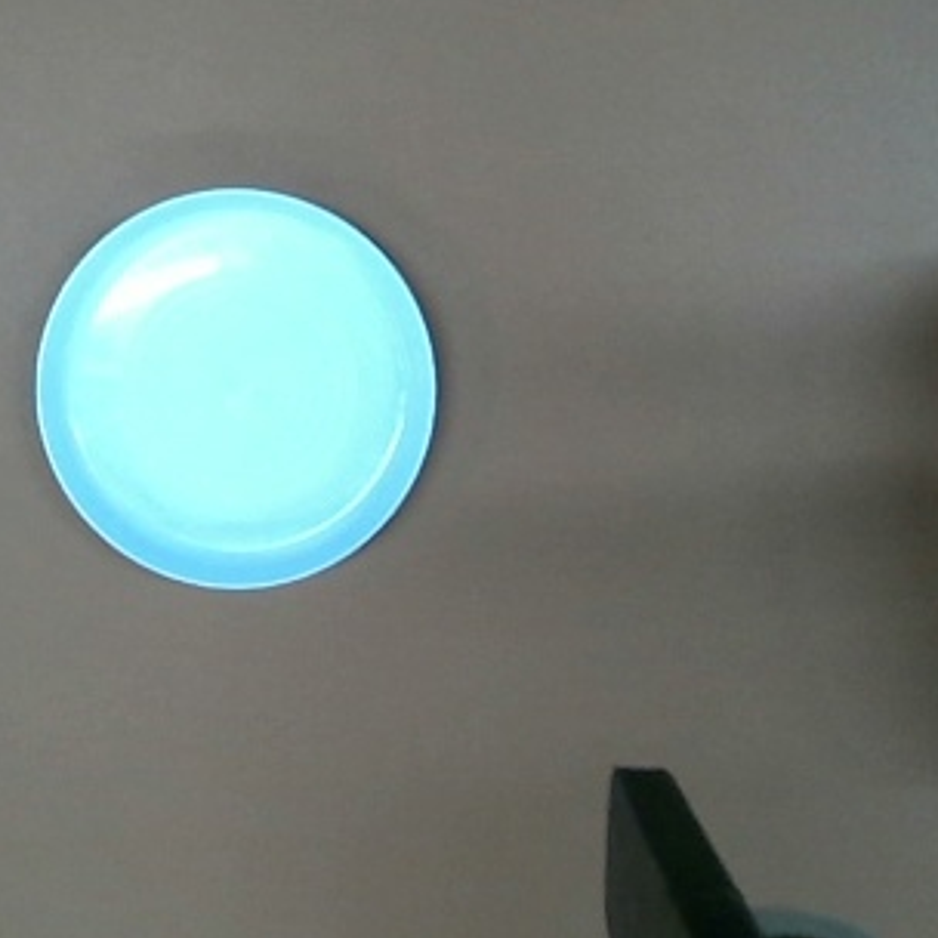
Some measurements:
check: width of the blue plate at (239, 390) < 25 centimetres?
Yes.
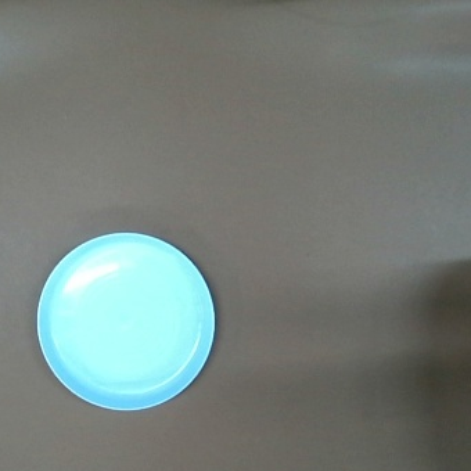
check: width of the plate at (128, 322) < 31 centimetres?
Yes.
